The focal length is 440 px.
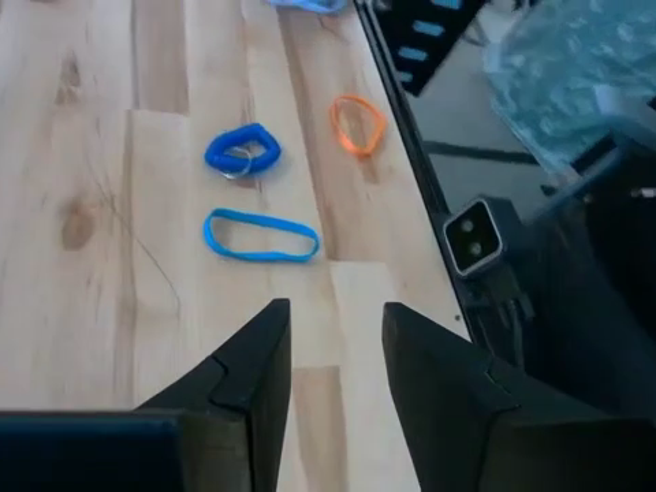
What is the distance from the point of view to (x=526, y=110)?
2.152 meters

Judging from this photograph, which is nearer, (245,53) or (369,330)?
(369,330)

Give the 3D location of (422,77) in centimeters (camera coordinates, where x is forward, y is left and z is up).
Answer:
(72.8, -15.2, 27.3)

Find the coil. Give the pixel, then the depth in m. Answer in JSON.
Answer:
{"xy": [242, 149], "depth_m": 0.319}

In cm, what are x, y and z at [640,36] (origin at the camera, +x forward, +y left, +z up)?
(174.7, -116.9, 78.9)

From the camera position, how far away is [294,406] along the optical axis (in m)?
0.243

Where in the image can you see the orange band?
(358, 123)

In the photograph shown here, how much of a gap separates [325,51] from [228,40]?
0.095 m

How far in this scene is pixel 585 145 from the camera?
2.030 metres

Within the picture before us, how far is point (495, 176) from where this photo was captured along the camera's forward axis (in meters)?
1.932

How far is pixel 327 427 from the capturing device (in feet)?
0.801

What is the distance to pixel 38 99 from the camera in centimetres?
28.0

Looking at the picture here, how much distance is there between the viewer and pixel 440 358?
75 millimetres

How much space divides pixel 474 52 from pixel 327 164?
245.8cm

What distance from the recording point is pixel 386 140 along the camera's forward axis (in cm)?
38.8

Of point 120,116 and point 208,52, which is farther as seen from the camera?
point 208,52

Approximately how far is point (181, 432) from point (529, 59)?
7.997 ft

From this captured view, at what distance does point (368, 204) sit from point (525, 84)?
6.930 feet

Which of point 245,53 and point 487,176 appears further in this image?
point 487,176
